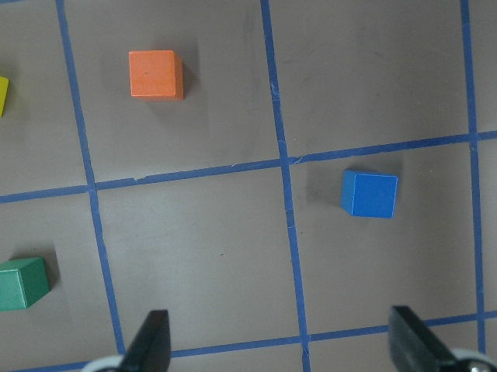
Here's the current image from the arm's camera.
**answer left or right: which way must the yellow block at <4, 81> move to be horizontally centred in the image? Return JSON.**
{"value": "right"}

**Along the camera's axes, how far is it from the yellow block at <4, 81> to the blue block at <368, 193> in each of left/right, up/down and forward/back? I need it in cm. Positive means right and up and forward. Return JSON.**
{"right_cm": 42.3, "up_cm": -13.2, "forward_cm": -2.2}

**Which sideways move, left or right, lines the gripper up with the green block at <23, 277>? Return JSON.**
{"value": "left"}

**In this photo, would you say the blue block at <368, 193> is down or up from the green block at <23, 277>? Return JSON.**
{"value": "up"}

**Would advancing the gripper 11 cm along its pointing direction carry the fingertips beyond the point level with the green block at <23, 277>? Return JSON.**
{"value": false}

